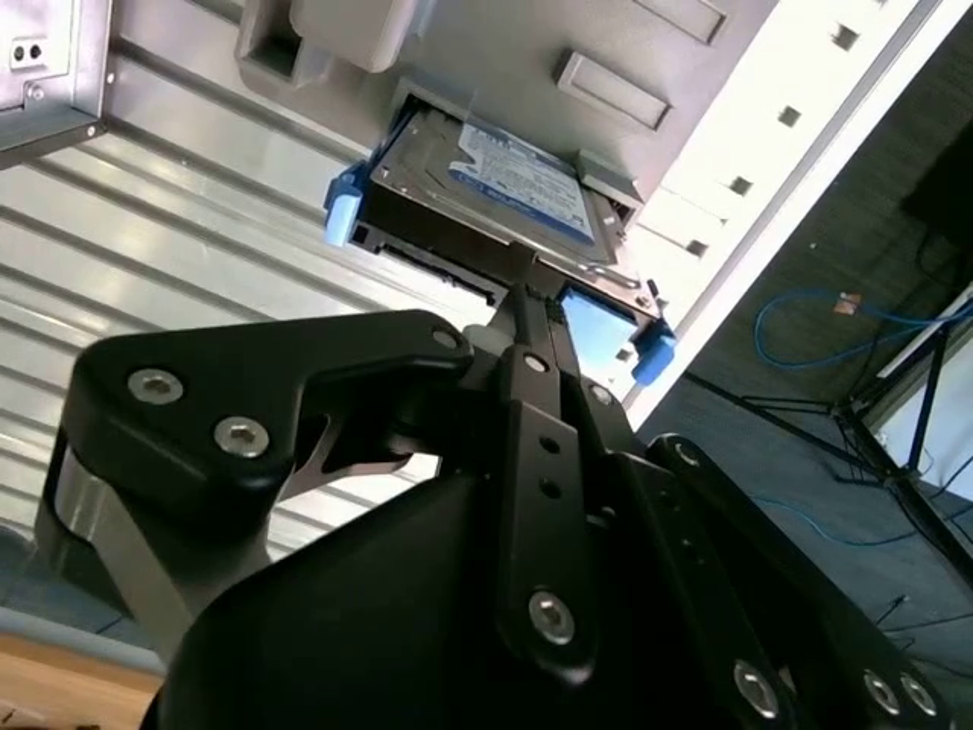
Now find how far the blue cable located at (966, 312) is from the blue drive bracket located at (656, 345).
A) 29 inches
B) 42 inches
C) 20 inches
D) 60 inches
B
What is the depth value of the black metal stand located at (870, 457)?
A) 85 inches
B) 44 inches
B
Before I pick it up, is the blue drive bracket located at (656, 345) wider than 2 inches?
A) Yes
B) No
B
